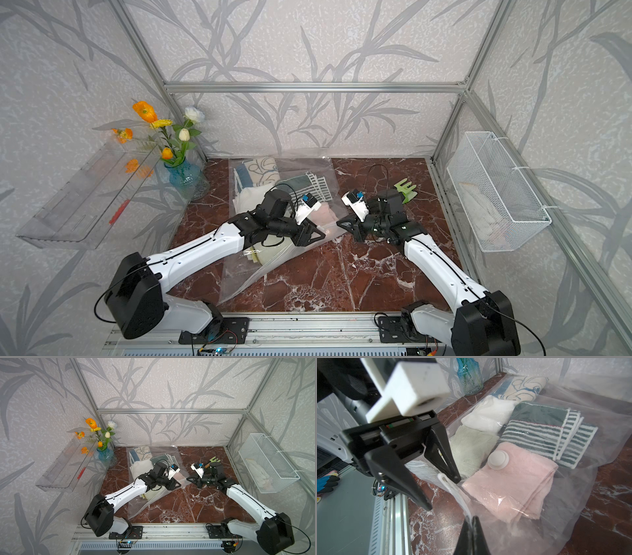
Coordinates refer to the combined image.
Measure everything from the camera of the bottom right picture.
* **the white round valve at (498,459) breadth:** 52 millimetres
* **distance from camera to the pink folded towel at (513,484):** 231 millimetres
